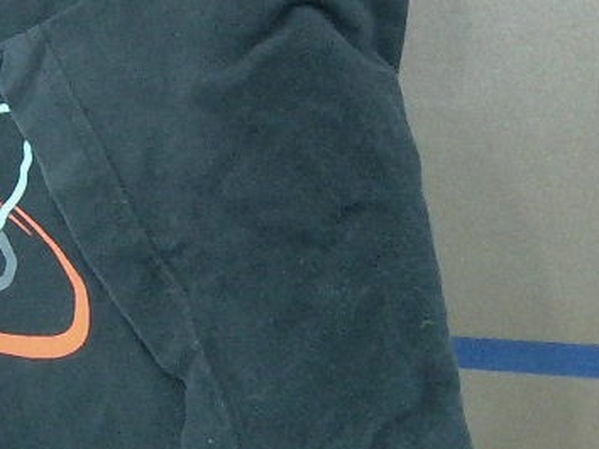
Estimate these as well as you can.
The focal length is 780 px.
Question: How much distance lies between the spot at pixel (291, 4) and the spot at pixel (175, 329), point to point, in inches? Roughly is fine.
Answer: 5 in

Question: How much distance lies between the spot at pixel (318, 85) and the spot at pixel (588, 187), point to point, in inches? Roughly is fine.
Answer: 4 in

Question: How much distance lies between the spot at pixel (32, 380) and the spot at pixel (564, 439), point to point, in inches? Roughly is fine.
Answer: 7 in

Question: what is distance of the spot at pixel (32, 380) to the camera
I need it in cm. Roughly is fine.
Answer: 28 cm

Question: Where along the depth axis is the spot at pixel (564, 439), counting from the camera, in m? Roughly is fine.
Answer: 0.24 m

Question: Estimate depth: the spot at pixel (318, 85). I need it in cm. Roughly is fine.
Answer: 25 cm

